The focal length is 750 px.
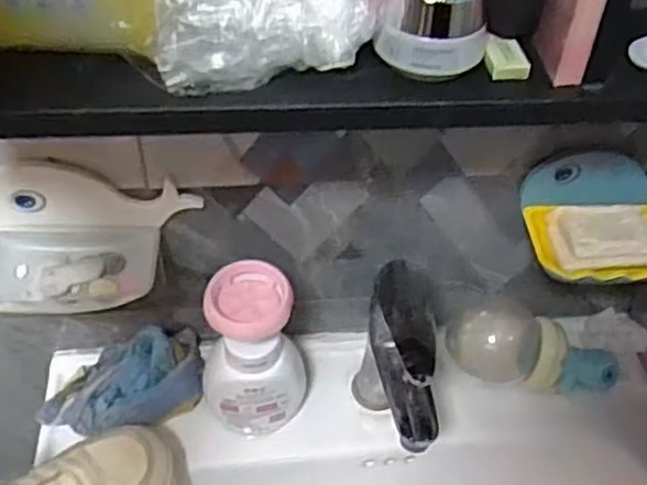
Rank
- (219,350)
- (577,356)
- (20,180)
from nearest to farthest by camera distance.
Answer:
1. (20,180)
2. (219,350)
3. (577,356)

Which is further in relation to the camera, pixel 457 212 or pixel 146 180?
pixel 457 212

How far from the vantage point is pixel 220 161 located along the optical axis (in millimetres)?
560

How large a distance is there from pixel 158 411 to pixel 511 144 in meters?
0.358

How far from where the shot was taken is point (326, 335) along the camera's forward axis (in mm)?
735

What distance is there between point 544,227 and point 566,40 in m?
0.232

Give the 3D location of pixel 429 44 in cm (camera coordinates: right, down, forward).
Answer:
(5.7, -10.7, 39.7)

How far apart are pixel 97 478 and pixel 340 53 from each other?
14.21 inches

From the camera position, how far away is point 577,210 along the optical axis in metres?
0.588

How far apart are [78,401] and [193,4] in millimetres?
385

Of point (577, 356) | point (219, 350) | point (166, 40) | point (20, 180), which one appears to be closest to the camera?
point (166, 40)

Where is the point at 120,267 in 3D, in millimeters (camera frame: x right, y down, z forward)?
(-152, 19, 572)

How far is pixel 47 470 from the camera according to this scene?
553 millimetres

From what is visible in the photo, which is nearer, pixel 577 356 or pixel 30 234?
pixel 30 234

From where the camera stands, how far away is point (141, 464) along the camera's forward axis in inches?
22.78

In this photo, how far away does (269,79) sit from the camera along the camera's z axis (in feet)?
1.337

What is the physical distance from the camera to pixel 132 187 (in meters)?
0.562

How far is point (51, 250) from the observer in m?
0.583

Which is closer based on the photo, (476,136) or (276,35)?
(276,35)

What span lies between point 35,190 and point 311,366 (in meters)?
0.301

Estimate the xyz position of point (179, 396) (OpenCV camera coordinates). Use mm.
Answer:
(-119, 128, 634)

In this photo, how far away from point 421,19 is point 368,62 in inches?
1.55

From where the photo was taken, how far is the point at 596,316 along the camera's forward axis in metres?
0.713
